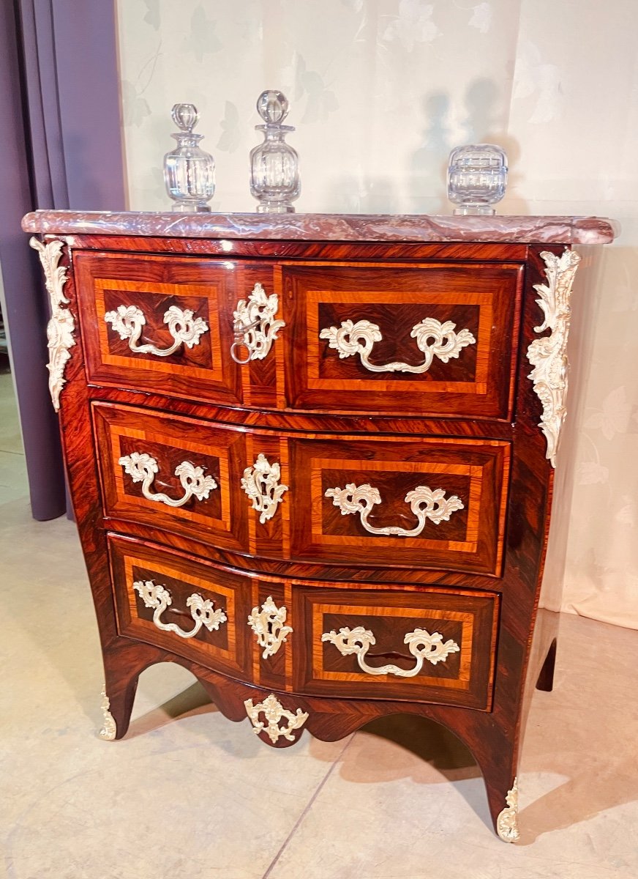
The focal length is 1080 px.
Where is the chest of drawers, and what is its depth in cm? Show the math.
Location: (317, 462)
Opposite edges: (155, 216), (515, 836)
Apparent size = √((515 − 155)² + (836 − 216)²) = 717 px
Real size ≈ 100.5 cm
Depth = focal length × real size / apparent size = 1080 × 100.5 / 717 = 151.4 cm
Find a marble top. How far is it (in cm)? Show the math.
Location: (320, 228)
Opposite edges: (22, 224), (619, 228)
Apparent size = √((619 − 22)² + (228 − 224)²) = 597 px
Real size ≈ 75.9 cm
Depth = focal length × real size / apparent size = 1080 × 75.9 / 597 = 137.3 cm
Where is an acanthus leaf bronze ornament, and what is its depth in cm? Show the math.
Location: (554, 346)
Opposite edges: (552, 466), (557, 256)
Apparent size = √((557 − 552)² + (466 − 256)²) = 210 px
Real size ≈ 26.6 cm
Depth = focal length × real size / apparent size = 1080 × 26.6 / 210 = 136.8 cm
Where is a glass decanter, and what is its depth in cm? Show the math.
Location: (274, 158)
Opposite edges: (271, 91), (276, 212)
Apparent size = √((276 − 271)² + (212 − 91)²) = 121 px
Real size ≈ 19.4 cm
Depth = focal length × real size / apparent size = 1080 × 19.4 / 121 = 173.2 cm
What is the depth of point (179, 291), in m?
1.487
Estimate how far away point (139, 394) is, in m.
1.585
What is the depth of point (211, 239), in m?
1.434
